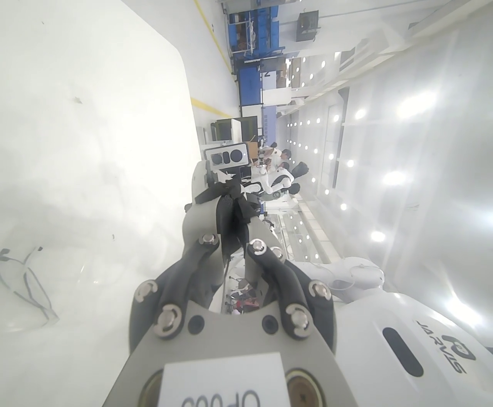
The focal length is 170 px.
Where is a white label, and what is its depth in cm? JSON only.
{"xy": [252, 380], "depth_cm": 4.6}
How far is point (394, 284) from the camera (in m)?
3.91
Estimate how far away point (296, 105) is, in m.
6.24
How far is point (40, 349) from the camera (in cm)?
19.1
